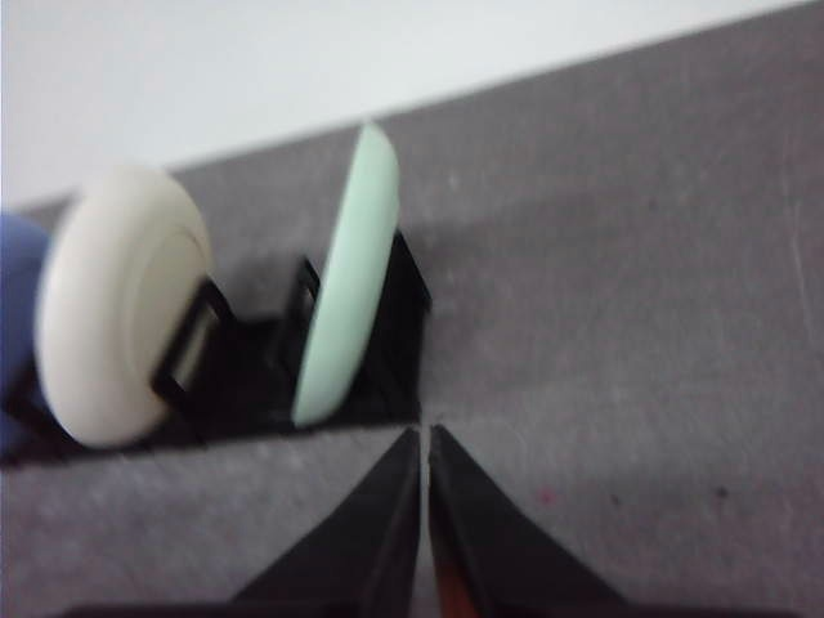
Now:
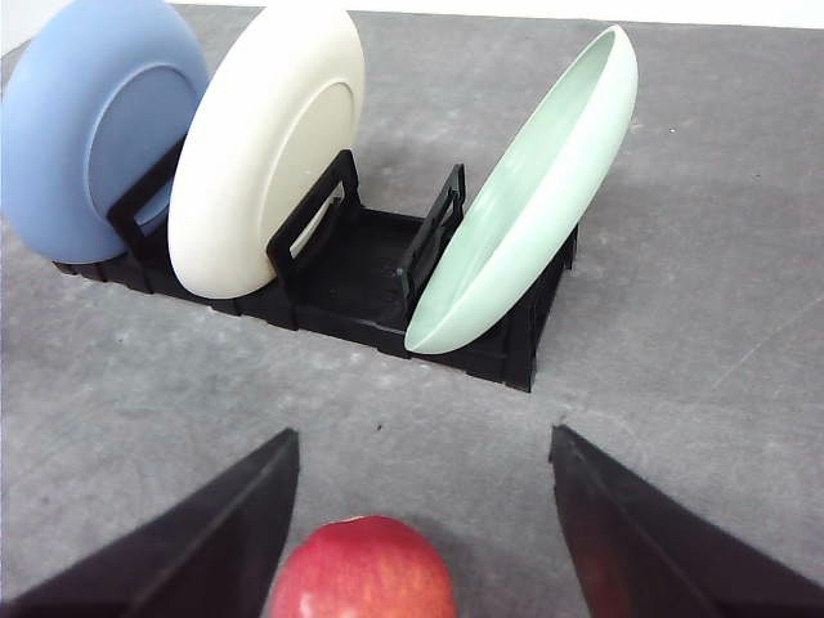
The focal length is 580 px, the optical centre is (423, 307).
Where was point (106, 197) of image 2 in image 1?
out of view
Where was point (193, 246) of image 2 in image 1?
[76, 404]
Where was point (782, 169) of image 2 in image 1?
[573, 178]
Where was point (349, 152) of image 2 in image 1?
[209, 280]
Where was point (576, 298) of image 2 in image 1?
[439, 333]
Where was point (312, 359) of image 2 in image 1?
[225, 468]
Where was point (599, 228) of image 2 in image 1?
[446, 270]
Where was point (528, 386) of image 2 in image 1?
[417, 420]
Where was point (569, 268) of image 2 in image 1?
[428, 310]
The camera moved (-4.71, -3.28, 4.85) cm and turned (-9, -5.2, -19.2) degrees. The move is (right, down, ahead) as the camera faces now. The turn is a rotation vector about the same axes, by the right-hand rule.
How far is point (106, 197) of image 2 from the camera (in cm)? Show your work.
Match in image 1: out of view, so can't triangulate
Estimated depth ~ 39.7 cm
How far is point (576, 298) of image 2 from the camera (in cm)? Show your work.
Match in image 1: (439, 333)
Lens distortion: small
With the camera's turn undone = (439, 333) rotated by (9, 5.2, 19.2) degrees = (497, 256)
Shift in x = 497 - 576 = -79 px
Pixels from centre = 497 - 423 = 74 px
Depth = (focal length * move right - pixels from centre * move ahead) / shift = (580 * (-4.71) - 74 * 4.85) / (-79) = (-2731.8 - 358.9) / (-79) = -3090.7 / (-79) = 39.1 cm
